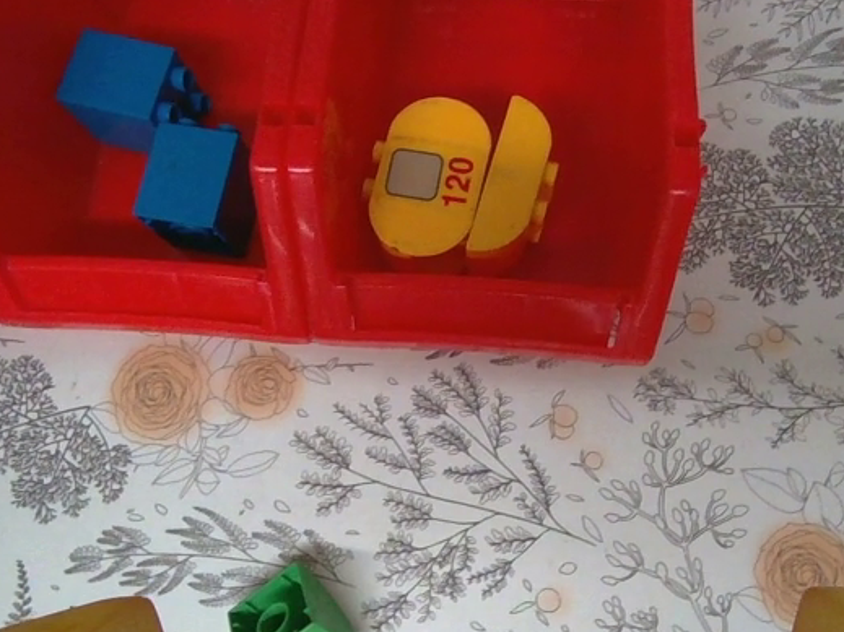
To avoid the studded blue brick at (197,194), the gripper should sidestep right.
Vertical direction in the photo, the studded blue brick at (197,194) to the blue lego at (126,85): up.
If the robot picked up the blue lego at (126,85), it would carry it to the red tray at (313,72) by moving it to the right in the frame.
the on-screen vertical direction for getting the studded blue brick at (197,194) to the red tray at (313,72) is up
